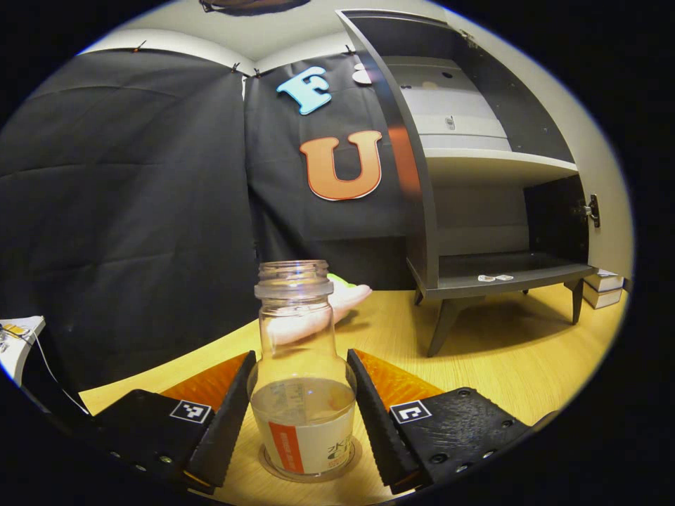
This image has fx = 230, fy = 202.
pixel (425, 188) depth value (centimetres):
24.3
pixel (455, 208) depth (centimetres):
46.7
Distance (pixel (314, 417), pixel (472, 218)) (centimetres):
53.9
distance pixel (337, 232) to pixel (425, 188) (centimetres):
49.2
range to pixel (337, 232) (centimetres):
72.4
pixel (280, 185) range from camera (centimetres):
76.7
